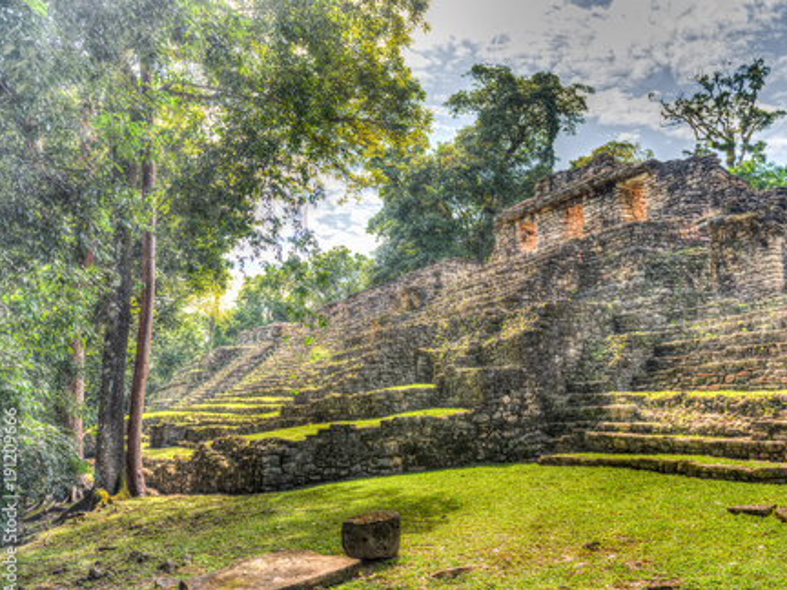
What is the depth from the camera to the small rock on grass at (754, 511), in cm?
396.1
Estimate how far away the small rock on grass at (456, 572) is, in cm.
344.0
